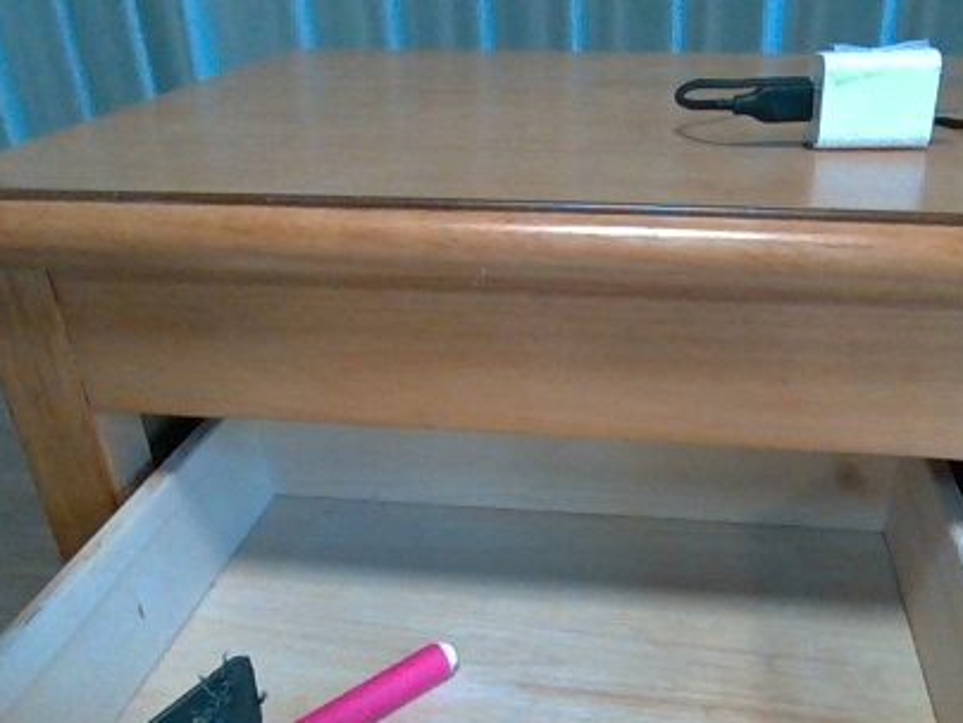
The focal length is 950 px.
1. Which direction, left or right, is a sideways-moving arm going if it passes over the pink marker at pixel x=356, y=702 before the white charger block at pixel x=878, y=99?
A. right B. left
A
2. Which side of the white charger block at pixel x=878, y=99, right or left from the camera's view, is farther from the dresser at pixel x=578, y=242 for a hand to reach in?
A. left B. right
B
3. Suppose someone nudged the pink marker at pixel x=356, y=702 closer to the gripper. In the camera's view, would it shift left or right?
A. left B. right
B
